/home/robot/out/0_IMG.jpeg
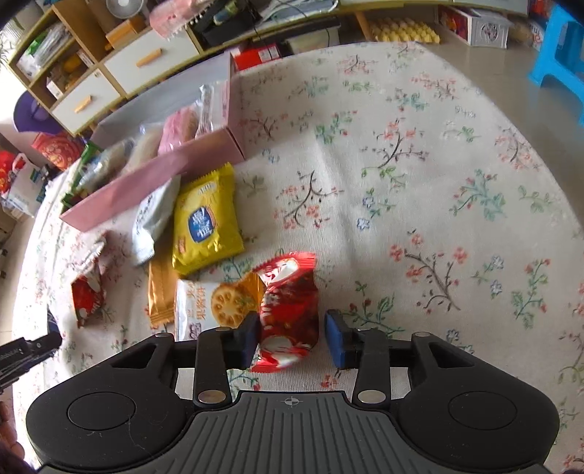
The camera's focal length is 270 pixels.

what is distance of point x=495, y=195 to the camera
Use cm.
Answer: Looking through the camera, point x=495, y=195 is about 16.1 centimeters away.
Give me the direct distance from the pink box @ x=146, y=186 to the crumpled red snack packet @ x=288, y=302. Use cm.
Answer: The pink box @ x=146, y=186 and the crumpled red snack packet @ x=288, y=302 sit about 21.1 centimeters from each other.
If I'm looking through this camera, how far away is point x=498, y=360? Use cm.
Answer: The picture puts point x=498, y=360 at a depth of 12.0 centimeters.
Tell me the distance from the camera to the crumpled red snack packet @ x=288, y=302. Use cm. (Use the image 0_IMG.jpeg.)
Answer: Seen from the camera, the crumpled red snack packet @ x=288, y=302 lies at a depth of 12.3 centimeters.
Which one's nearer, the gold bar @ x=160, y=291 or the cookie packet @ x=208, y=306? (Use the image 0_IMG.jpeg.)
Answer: Of the gold bar @ x=160, y=291 and the cookie packet @ x=208, y=306, the shallower in depth is the cookie packet.
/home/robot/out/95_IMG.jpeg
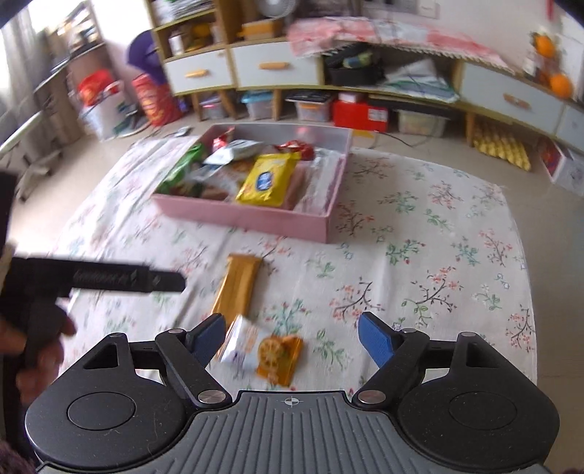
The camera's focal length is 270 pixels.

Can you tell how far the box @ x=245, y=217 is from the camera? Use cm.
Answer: The distance between the lens and the box @ x=245, y=217 is 31.8 centimeters.
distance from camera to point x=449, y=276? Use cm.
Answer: In this image, the depth of point x=449, y=276 is roughly 26.8 centimeters.
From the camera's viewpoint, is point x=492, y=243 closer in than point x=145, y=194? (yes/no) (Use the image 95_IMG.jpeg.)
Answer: yes
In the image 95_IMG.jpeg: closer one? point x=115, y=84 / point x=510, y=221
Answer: Measured from the camera, the closer of point x=115, y=84 and point x=510, y=221 is point x=510, y=221.
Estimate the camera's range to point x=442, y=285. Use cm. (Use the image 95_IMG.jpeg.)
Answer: The camera depth at point x=442, y=285 is 26.3 centimeters.
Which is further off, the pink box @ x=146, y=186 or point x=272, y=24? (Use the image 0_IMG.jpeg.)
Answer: Between the pink box @ x=146, y=186 and point x=272, y=24, the greater distance from the camera belongs to point x=272, y=24.
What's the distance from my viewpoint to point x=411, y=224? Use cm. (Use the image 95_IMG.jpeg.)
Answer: Point x=411, y=224 is at a depth of 31.7 centimeters.
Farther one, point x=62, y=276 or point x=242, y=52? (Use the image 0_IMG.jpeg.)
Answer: For point x=62, y=276 versus point x=242, y=52, the deeper object is point x=242, y=52.
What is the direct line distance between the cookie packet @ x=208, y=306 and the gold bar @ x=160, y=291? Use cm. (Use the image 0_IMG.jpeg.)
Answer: The 3D distance between the cookie packet @ x=208, y=306 and the gold bar @ x=160, y=291 comes to 5.6 centimeters.
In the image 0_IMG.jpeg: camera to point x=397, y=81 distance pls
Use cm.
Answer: The estimated depth of point x=397, y=81 from the camera is 24.3 centimeters.
